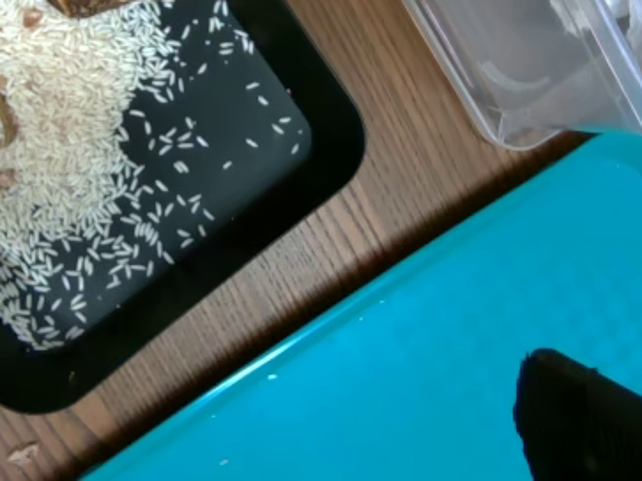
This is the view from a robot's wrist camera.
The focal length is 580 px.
Operator: I'm the arm. In my wrist camera, how far is the black tray at pixel (38, 381) above or below where I'm pointing? Use centimeters. Reply in plain English.
Robot: Nudge it 11.5 cm down.
Operator: Sideways adjustment for the teal tray at pixel (584, 271)? Use centimeters. Reply in plain English.
Robot: Should be 18.9 cm right.
Operator: The black tray at pixel (38, 381) sideways from the fingers: how far? Use centimeters. Reply in plain English.
Robot: That's 8.8 cm left.
Operator: how far is the teal tray at pixel (584, 271) in front of gripper along the direction its pointing
Use centimeters. Reply in plain English.
Robot: The teal tray at pixel (584, 271) is 19.0 cm ahead.
